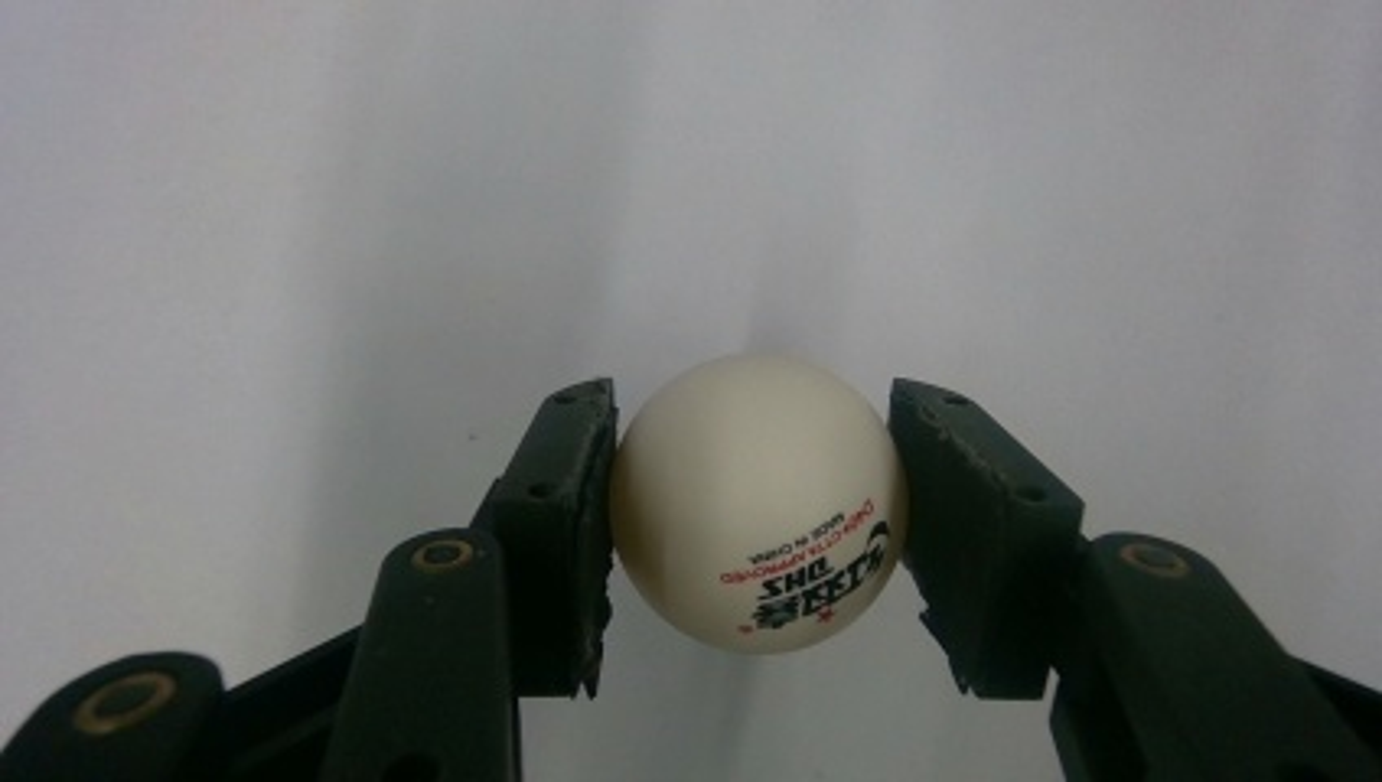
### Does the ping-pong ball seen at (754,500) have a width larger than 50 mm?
no

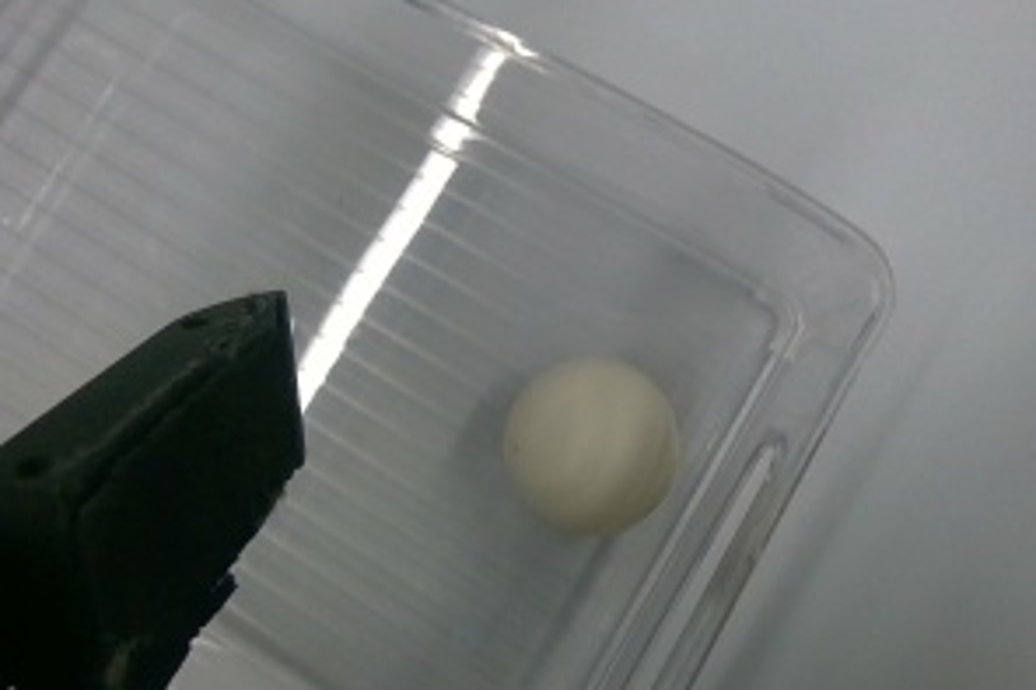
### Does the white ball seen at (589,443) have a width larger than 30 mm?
yes

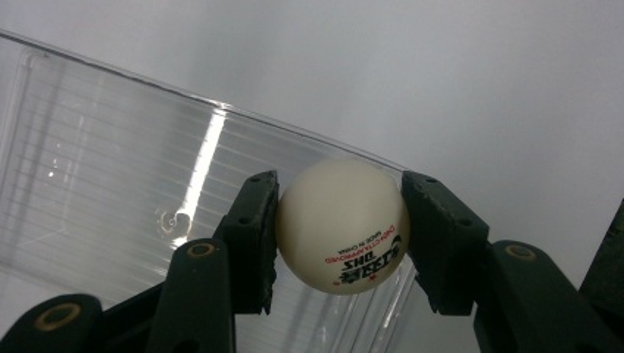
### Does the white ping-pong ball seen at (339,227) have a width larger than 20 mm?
yes

